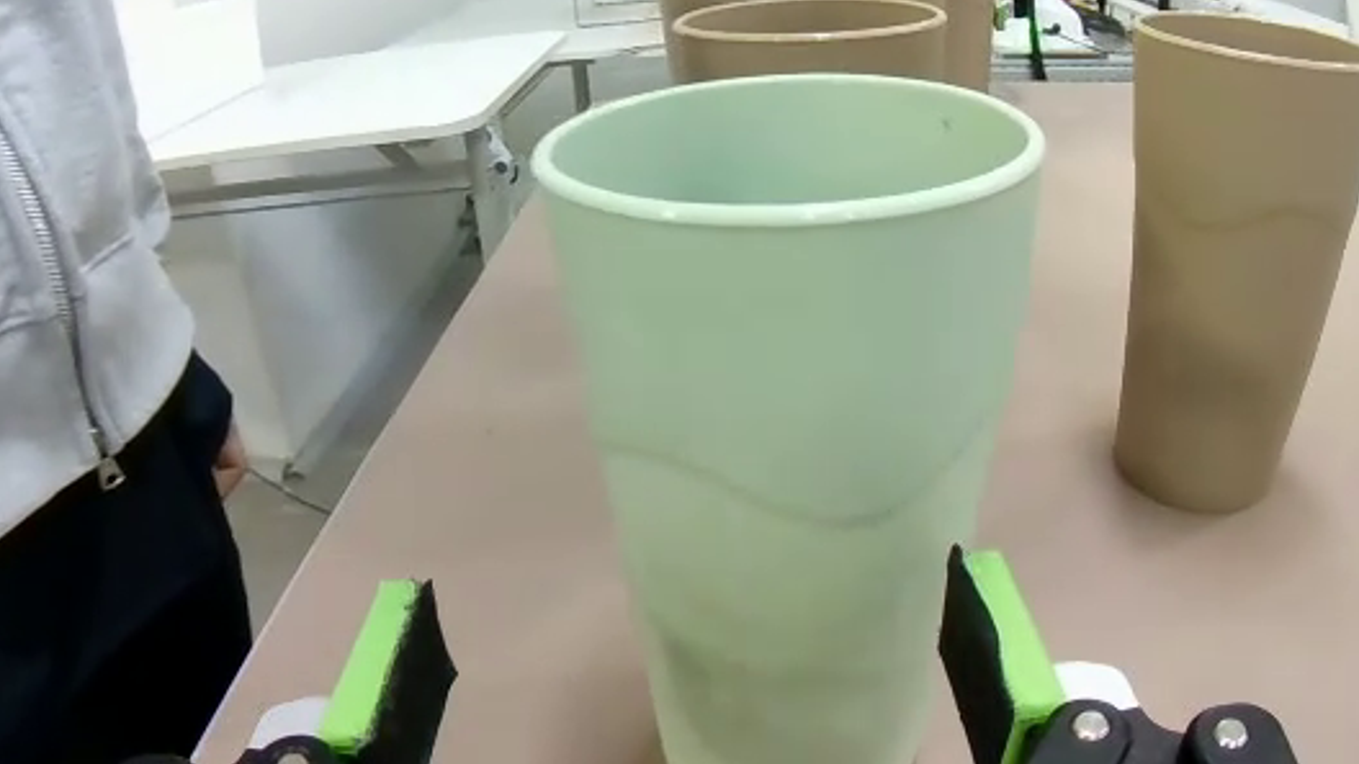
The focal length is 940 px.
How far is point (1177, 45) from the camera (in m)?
0.222
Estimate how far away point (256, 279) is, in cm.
189.7
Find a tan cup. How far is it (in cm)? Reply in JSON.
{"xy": [1252, 109], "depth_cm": 20.9}
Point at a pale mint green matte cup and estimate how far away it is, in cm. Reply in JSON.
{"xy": [794, 253], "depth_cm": 11.7}
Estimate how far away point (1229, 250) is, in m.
0.231
